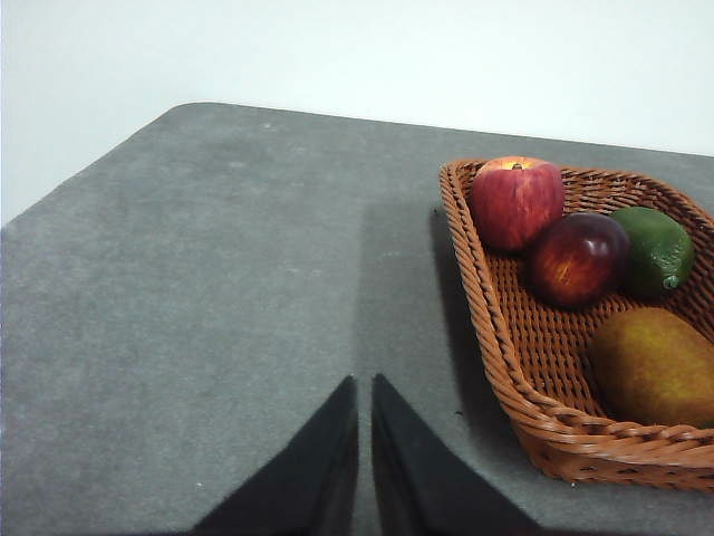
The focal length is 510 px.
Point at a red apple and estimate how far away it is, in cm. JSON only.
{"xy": [515, 201], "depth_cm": 36.3}
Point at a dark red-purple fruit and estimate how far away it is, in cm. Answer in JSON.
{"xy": [579, 260], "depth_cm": 31.8}
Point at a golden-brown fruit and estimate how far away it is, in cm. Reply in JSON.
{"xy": [653, 366], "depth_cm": 24.8}
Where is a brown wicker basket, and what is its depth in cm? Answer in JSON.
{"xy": [502, 357], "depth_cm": 22.4}
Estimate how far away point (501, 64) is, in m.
0.667
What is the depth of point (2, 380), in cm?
26.7
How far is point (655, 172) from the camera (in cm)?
63.7
